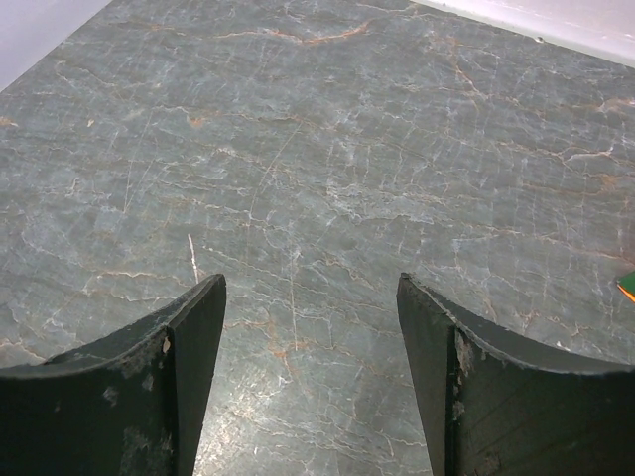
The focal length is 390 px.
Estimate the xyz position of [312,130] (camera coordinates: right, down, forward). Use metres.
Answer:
(-0.004, -0.106, 0.382)

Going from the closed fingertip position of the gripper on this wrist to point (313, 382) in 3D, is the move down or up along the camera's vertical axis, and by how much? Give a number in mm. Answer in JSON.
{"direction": "down", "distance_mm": 86}

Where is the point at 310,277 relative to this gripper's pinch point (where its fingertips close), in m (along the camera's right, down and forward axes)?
(-0.002, 0.013, 0.167)

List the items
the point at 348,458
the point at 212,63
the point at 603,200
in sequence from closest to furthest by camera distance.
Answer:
the point at 348,458
the point at 603,200
the point at 212,63

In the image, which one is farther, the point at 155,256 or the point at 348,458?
the point at 155,256

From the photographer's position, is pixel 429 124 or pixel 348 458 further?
pixel 429 124

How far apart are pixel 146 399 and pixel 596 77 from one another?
45.9 cm

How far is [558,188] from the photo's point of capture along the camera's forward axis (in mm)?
323

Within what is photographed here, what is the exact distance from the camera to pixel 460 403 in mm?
88

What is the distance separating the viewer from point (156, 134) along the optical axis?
1.330 ft

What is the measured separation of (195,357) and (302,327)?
0.19 metres

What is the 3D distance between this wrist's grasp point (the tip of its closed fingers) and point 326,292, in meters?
0.16

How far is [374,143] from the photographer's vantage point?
36.6 centimetres

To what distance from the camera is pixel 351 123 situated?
0.38 m

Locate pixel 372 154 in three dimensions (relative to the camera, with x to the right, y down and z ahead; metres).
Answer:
(0.053, -0.078, 0.361)

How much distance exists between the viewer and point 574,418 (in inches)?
2.08

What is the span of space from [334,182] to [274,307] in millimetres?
125

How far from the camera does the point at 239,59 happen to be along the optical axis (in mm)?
439

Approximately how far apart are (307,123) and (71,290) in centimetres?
26.5

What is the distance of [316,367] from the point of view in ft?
0.94

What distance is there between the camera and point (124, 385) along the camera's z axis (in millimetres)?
70

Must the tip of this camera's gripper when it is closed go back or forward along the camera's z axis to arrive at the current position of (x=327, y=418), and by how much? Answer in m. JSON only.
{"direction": "forward", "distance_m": 0.121}

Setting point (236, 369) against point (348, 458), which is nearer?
point (348, 458)

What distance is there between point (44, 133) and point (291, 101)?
0.28 metres

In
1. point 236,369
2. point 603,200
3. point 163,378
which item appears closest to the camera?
point 163,378

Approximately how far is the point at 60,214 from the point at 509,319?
412mm

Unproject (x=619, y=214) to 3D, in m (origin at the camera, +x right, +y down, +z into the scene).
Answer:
(0.243, -0.019, 0.307)
